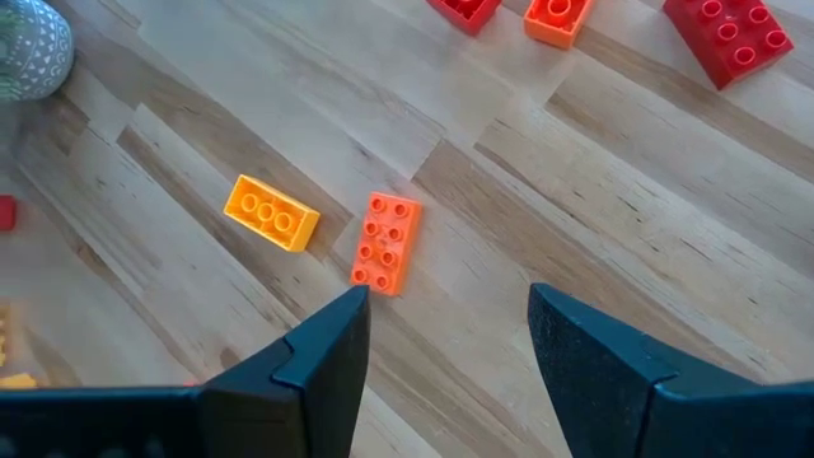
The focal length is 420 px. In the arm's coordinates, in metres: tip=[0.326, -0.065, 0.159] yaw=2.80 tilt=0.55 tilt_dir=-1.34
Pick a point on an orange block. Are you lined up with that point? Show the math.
Orange block: at (261, 208)
Spot straight below the gripper: (511, 284)
Offset right in the image ≈ -0.169 m
Offset up in the image ≈ 0.051 m
Image right, in the arm's axes = (cos(yaw), sin(yaw)) = (cos(2.80), sin(2.80)) = (-0.942, 0.335)
Image up, in the arm's axes = (-sin(yaw), cos(yaw)) = (-0.335, -0.942)
Move = offset right × image right + offset up × image up = -0.169 × (-0.942, 0.335) + 0.051 × (-0.335, -0.942) = (0.142, -0.105) m
Target = tip + move = (0.326, -0.065) + (0.142, -0.105) = (0.468, -0.170) m
Length of the move = √(0.142² + (-0.105)²) = 0.177 m
Lined up (within 0.02 m)? 0.177 ≥ 0.02, so no
